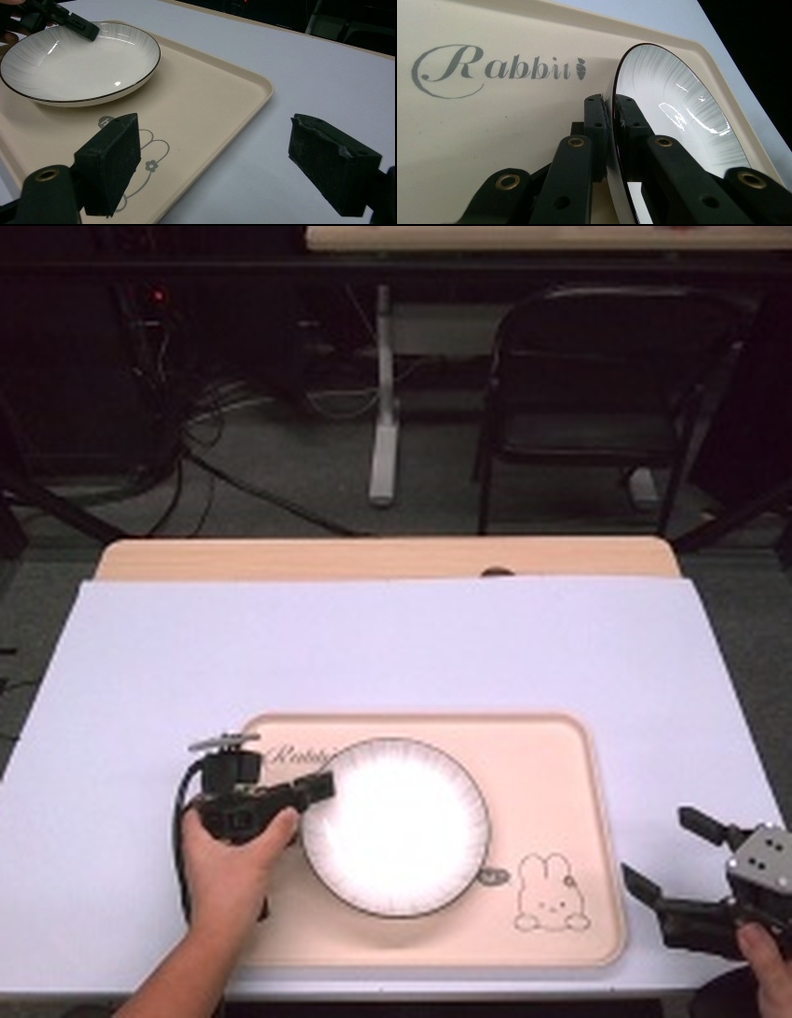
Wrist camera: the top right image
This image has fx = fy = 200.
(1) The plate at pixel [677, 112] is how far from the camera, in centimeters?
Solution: 19.1 centimeters
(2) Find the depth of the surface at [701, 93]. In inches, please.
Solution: 7.7 inches
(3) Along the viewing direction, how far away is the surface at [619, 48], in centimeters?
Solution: 19.3 centimeters
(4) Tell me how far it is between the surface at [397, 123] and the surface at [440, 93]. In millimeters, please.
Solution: 19 millimeters
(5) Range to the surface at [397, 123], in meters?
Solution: 0.078 meters
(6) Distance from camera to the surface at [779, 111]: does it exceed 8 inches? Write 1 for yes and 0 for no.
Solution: 1
